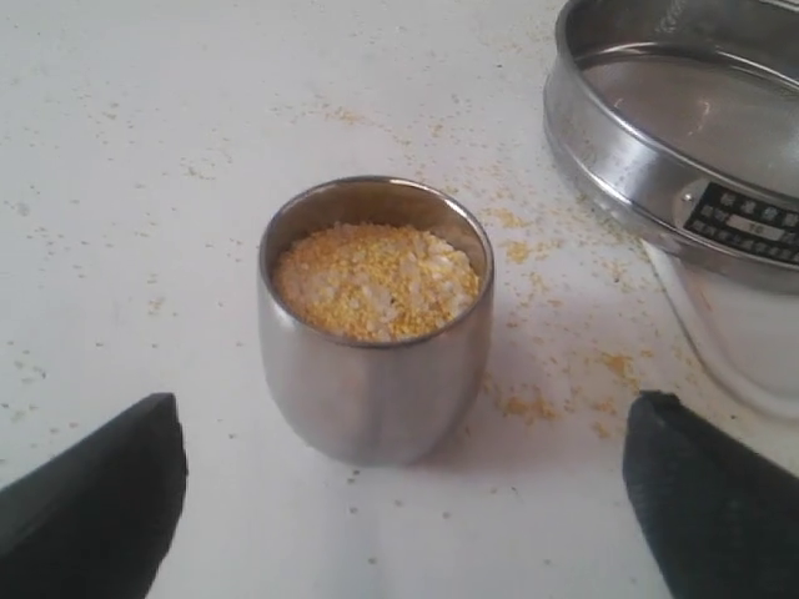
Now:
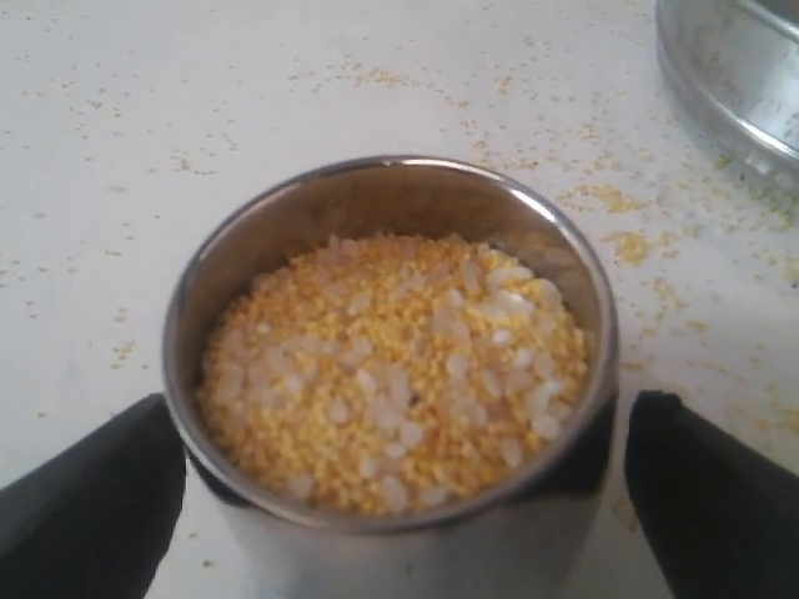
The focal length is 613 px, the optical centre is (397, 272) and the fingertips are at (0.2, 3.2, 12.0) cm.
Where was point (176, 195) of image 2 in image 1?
[187, 193]
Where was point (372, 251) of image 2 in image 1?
[361, 231]
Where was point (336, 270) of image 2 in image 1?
[341, 240]
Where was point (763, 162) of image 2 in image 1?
[604, 202]
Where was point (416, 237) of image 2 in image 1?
[386, 226]
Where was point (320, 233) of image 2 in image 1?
[329, 220]
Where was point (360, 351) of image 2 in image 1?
[362, 278]
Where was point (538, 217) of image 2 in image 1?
[458, 216]
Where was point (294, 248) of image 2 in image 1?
[313, 227]
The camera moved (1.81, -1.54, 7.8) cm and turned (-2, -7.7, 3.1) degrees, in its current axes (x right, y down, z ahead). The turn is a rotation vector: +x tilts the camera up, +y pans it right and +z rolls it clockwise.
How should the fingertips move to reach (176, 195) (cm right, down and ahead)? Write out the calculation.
Same point in image 1: (187, 193)
Lens distortion: small
With the camera's turn undone = (187, 193) rotated by (2, 7.7, -3.1) degrees = (270, 183)
Disparity in x = 270 - 176 = 94 px
Pixels from centre = 270 - 397 = -127 px
Depth = (focal length * move right - pixels from centre * move ahead) / disparity = (613 * 1.81 - (-127) * 7.8) / 94 = (1109.53 - (-990.6)) / 94 = 2100.13 / 94 = 22.3 cm
Right of the camera = (x - centre x) * depth / focal length = (176 - 397) * 22.3 / 613 = -8.0 cm
Down from the camera = (y - centre y) * depth / focal length = (195 - 272) * 22.3 / 613 = -2.8 cm
From the fingertips = (right, down, depth) - fingertips = (-8.0, -2.8, 22.3) - (0.2, 3.2, 12.0) = (-8.2, -6.0, 10.3) cm
Would closing now pinch that exact spot? no
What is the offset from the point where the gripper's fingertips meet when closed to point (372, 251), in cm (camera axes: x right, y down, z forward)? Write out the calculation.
Same point in image 1: (361, 231)
Lens distortion: small
With the camera's turn undone = (361, 231) rotated by (2, 7.7, -3.1) degrees = (441, 209)
Disparity in x = 441 - 372 = 69 px
Pixels from centre = 441 - 397 = 44 px
Depth = (focal length * move right - pixels from centre * move ahead) / disparity = (613 * 1.81 - 44 * 7.8) / 69 = (1109.53 - 343.2) / 69 = 766.33 / 69 = 11.1 cm
Right of the camera = (x - centre x) * depth / focal length = (372 - 397) * 11.1 / 613 = -0.5 cm
Down from the camera = (y - centre y) * depth / focal length = (251 - 272) * 11.1 / 613 = -0.4 cm
From the fingertips = (right, down, depth) - fingertips = (-0.5, -0.4, 11.1) - (0.2, 3.2, 12.0) = (-0.7, -3.6, -0.9) cm
Would closing now pinch that exact spot? no
